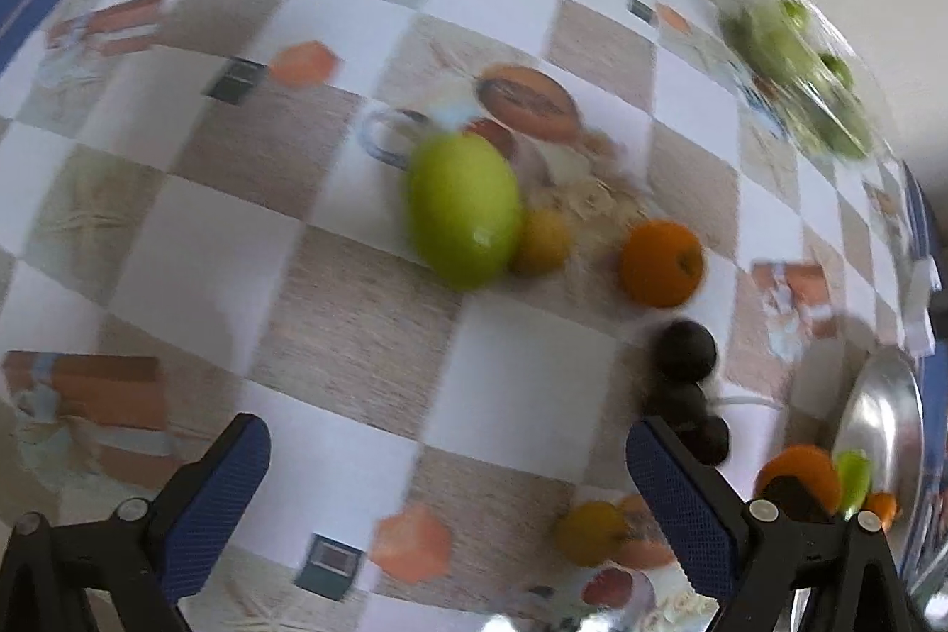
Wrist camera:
Would you mind estimating how wide the green fruit at (464, 198) is? 37 mm.
How far does the camera sit from the orange at (660, 262)? 150 mm.
Range to the small yellow fruit at (546, 236)? 151 mm.
